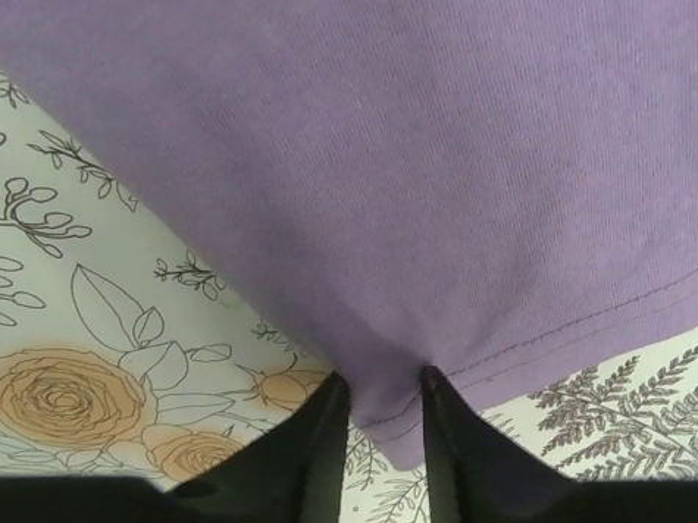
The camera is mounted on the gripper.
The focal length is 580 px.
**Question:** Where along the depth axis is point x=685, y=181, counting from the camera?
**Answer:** Approximately 4.6 inches.

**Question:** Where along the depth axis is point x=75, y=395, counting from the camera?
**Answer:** Approximately 5.7 inches.

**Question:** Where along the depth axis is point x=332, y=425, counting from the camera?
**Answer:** Approximately 4.1 inches.

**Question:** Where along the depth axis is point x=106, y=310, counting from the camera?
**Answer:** Approximately 5.1 inches.

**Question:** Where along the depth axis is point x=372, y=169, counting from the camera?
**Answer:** Approximately 4.4 inches.

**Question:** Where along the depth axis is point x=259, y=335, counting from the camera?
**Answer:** Approximately 5.4 inches.

